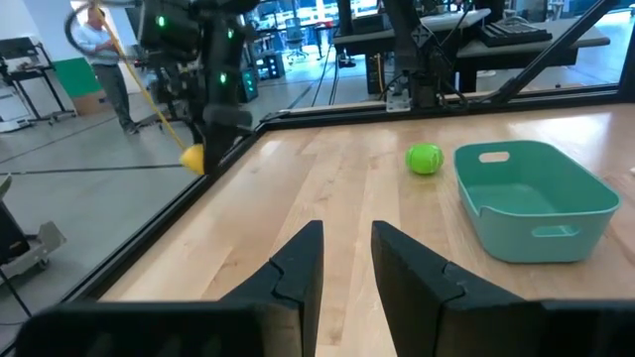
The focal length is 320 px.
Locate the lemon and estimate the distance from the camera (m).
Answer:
(191, 157), 0.448 m

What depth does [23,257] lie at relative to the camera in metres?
1.689

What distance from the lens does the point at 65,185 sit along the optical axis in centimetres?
280.4

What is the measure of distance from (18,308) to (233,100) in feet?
6.020

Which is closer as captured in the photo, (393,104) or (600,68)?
(393,104)

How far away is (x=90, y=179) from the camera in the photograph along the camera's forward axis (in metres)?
2.839

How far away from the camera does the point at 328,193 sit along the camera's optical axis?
446mm

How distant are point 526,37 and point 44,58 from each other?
6.055 meters

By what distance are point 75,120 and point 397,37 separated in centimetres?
634.9

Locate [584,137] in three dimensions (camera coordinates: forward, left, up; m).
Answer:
(0.478, -0.398, 0.066)

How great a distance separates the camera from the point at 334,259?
325 millimetres

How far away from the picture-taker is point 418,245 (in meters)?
0.085

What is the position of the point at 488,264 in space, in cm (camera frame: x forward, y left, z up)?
(28.6, -15.1, -7.4)

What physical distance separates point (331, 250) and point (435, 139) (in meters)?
0.323

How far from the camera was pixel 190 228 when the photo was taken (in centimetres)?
41.8

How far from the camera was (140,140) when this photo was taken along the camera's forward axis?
371.7 centimetres

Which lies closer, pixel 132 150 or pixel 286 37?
pixel 132 150

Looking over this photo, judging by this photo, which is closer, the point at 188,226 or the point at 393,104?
the point at 188,226
